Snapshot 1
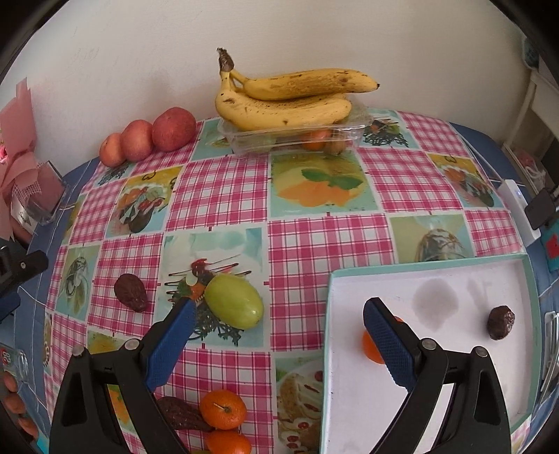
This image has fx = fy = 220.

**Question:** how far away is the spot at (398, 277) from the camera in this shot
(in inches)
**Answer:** Approximately 6.5 inches.

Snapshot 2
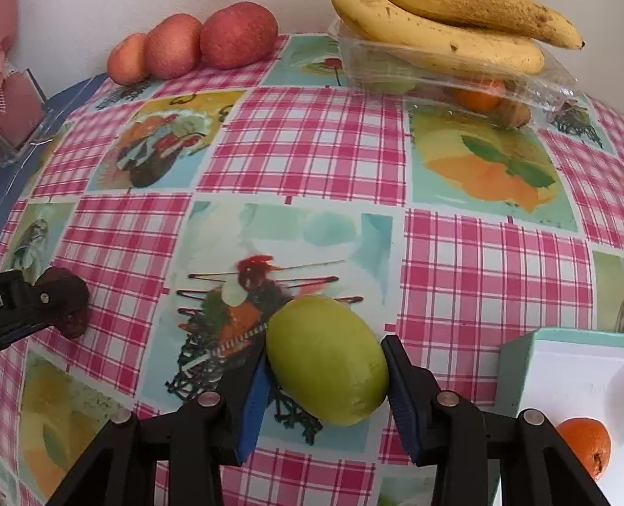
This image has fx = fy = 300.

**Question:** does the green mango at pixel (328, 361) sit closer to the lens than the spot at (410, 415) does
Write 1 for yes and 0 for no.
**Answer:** 0

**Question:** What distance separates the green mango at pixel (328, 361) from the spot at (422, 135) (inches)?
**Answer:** Approximately 5.9 inches.

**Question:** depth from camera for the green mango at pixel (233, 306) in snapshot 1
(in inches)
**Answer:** Approximately 5.8 inches.

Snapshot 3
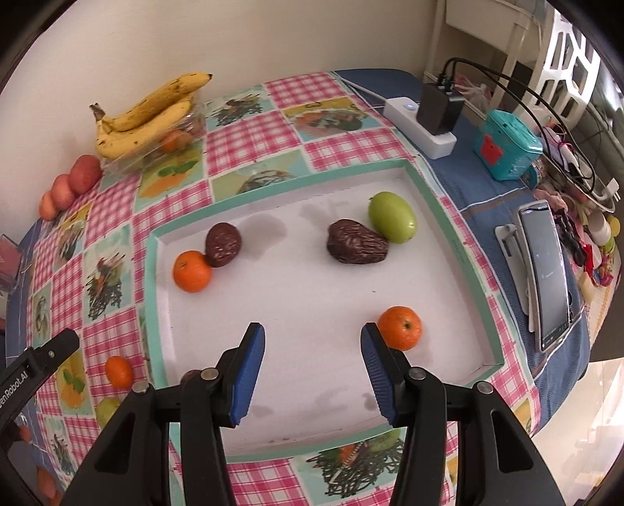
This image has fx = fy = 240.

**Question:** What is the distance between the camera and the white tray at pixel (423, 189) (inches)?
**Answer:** Approximately 8.4 inches.

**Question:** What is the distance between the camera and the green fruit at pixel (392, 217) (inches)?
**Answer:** Approximately 7.4 inches.

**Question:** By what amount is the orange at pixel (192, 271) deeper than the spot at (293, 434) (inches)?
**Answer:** Approximately 1.0 inches.

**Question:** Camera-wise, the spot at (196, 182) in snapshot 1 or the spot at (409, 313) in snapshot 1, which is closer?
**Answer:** The spot at (409, 313) in snapshot 1.

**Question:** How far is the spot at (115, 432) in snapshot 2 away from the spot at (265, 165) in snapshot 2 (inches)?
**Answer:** Approximately 6.0 inches.

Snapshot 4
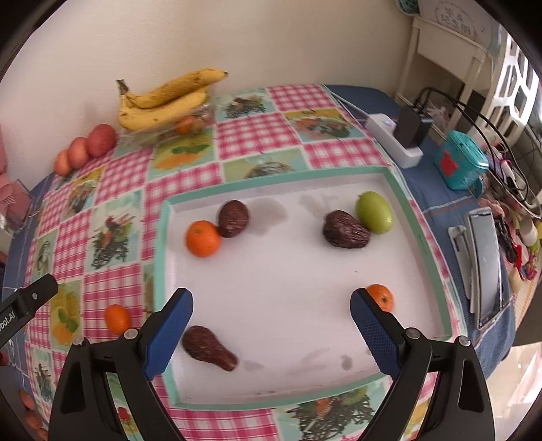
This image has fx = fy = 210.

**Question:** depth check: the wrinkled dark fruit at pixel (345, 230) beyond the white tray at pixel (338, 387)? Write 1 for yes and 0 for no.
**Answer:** 1

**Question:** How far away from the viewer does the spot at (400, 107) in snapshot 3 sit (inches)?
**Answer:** Approximately 10.3 inches.

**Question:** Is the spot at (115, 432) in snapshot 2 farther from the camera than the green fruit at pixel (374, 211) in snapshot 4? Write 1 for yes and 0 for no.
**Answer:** 0

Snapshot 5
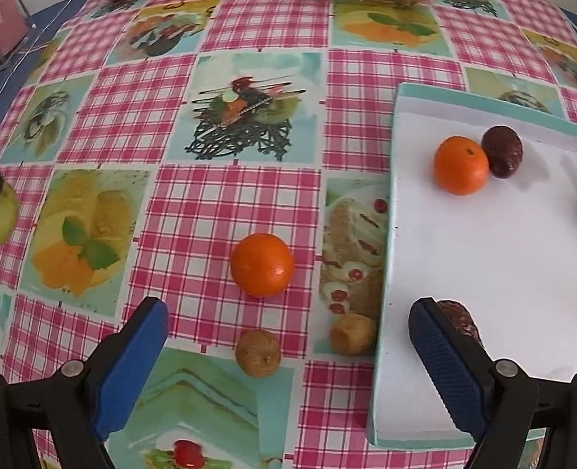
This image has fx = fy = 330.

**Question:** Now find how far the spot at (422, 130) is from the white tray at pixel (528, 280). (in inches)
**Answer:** Approximately 5.2 inches.

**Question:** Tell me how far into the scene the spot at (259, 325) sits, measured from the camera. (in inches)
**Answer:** Approximately 7.2 inches.

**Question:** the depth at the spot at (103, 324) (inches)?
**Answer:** Approximately 7.4 inches.

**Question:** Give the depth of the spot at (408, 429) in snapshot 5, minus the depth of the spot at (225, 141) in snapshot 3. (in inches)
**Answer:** -5.2 inches.

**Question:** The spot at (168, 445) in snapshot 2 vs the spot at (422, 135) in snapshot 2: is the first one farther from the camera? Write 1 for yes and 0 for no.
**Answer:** 0

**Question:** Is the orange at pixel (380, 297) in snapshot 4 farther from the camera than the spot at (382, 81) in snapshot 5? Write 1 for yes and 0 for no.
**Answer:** 0

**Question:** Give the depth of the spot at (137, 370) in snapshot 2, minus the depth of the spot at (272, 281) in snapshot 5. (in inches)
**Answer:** -1.6 inches.

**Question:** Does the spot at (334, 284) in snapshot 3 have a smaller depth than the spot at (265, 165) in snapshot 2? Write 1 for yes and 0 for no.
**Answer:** 0

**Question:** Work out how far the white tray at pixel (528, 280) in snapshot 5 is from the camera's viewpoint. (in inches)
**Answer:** Approximately 6.8 inches.

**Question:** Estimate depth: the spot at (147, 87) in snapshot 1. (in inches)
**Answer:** Approximately 10.4 inches.

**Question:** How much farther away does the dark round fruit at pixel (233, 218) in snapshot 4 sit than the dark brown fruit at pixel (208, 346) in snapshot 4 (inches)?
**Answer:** Approximately 2.0 inches.

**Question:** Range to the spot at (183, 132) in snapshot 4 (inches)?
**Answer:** Approximately 12.3 inches.

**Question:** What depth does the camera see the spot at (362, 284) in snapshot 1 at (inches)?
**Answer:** Approximately 6.7 inches.

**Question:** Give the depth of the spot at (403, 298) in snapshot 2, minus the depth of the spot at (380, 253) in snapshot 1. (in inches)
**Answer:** -2.2 inches.

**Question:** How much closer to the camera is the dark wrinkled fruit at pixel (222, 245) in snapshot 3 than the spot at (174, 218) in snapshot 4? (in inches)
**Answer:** 1.7 inches.

